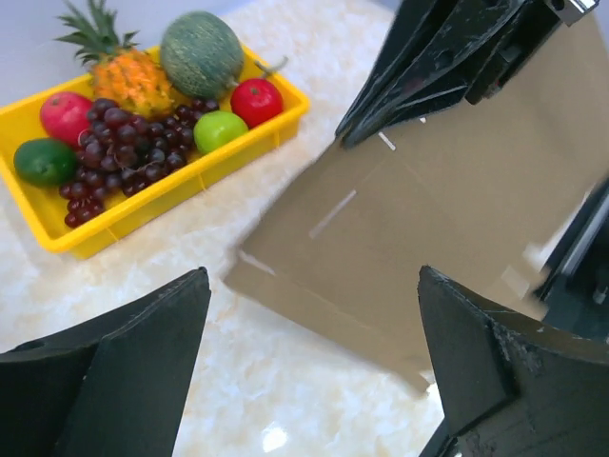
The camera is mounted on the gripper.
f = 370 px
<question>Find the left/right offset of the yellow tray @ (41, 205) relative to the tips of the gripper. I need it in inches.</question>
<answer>Left: 12.9 in</answer>
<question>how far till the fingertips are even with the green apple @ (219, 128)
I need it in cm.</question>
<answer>32.6 cm</answer>
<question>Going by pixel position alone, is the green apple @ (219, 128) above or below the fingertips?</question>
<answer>Above</answer>
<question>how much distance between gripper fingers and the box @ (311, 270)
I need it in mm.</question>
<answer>157 mm</answer>
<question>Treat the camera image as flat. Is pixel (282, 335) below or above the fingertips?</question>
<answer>Below</answer>
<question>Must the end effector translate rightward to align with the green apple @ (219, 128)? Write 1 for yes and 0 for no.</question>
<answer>0</answer>
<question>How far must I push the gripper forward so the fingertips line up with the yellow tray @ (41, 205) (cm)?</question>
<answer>22.3 cm</answer>
